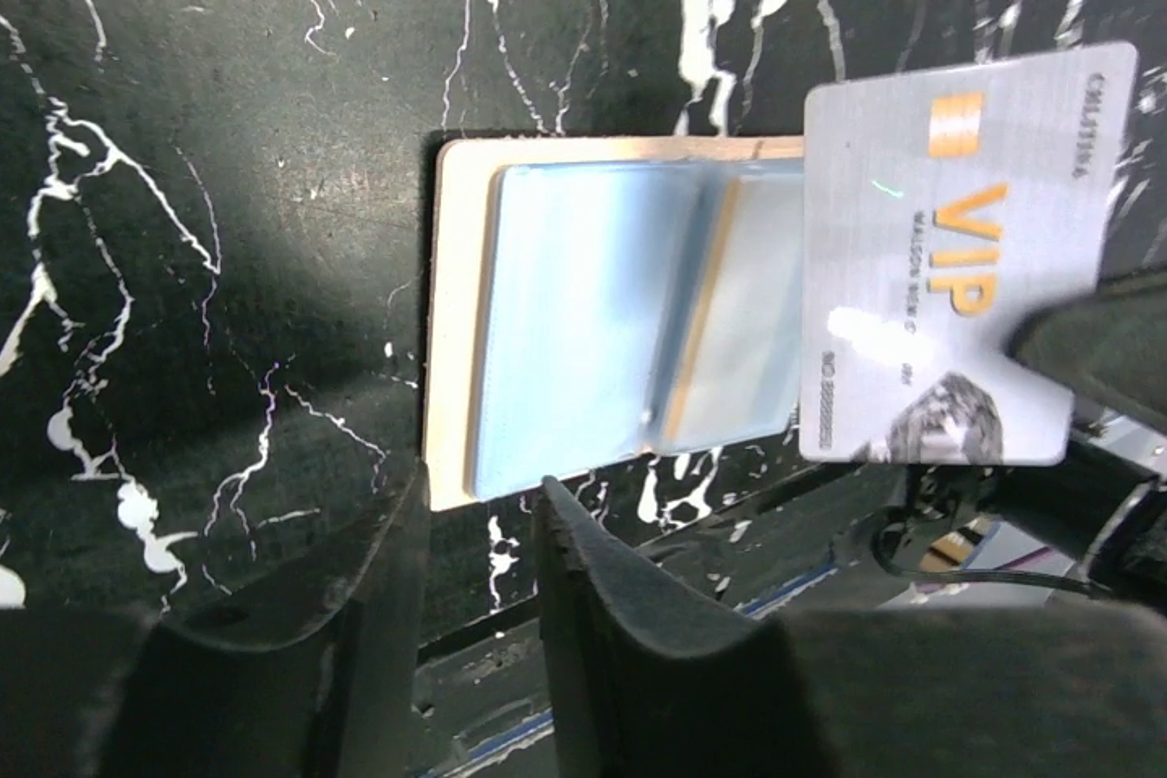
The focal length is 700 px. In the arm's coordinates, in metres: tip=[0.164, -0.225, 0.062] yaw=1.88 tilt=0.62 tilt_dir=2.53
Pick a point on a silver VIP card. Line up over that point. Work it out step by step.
Silver VIP card: at (960, 158)
Where the gripper would land: (390, 387)
Gap right in the image ≈ 0.090 m
Gap up in the image ≈ 0.062 m
Image right, in the arm's axes = (cos(yaw), sin(yaw)) = (cos(1.88), sin(1.88)) = (-0.304, 0.953)
Image up, in the arm's axes = (-sin(yaw), cos(yaw)) = (-0.953, -0.304)
Move = gap right · image right + gap up · image up = 0.090 · (-0.304, 0.953) + 0.062 · (-0.953, -0.304) = (-0.086, 0.067) m
Goal = tip + move = (0.164, -0.225) + (-0.086, 0.067) = (0.078, -0.158) m
Distance to move = √((-0.086)² + 0.067²) = 0.109 m
Lined up to begin with (within 0.02 m)? 0.109 ≥ 0.02, so no
